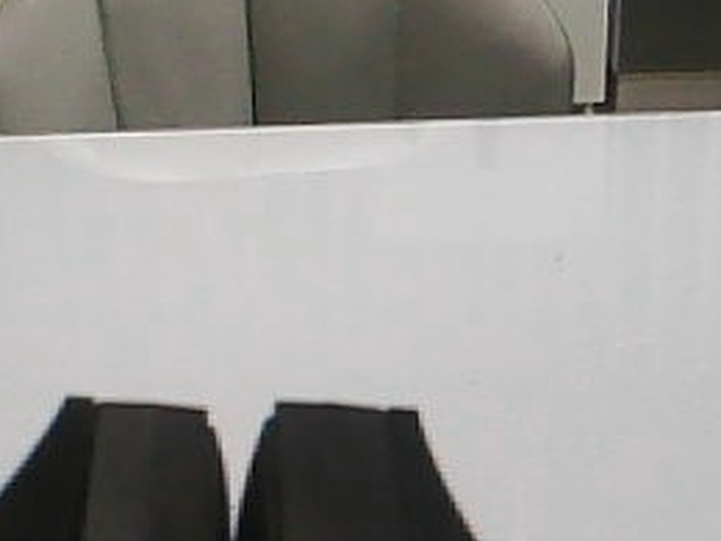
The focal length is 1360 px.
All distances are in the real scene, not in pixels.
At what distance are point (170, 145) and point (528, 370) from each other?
1.219ft

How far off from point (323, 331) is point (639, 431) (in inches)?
5.96

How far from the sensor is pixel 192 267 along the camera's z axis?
0.685 metres

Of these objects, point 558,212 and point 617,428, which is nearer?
point 617,428

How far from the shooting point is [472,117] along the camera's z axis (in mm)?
1112

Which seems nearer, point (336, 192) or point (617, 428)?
point (617, 428)

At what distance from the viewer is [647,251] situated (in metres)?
0.696

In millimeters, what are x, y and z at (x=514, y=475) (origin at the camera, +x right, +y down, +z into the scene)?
(55, 74, 502)

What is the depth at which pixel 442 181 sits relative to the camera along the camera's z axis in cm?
79.7

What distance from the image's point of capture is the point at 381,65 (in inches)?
45.16

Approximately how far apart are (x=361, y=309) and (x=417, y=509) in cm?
53.6

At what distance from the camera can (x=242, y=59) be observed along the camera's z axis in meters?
1.169

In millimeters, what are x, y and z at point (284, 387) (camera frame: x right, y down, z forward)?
(-32, 48, 565)

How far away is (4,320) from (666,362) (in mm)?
297

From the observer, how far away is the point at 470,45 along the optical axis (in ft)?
3.628

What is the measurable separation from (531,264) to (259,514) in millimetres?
589

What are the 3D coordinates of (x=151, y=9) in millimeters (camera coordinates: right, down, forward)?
(-176, -220, 1126)

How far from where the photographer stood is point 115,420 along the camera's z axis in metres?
0.111

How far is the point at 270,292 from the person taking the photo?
0.655 meters

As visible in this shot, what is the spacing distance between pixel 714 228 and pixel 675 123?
7.40 inches
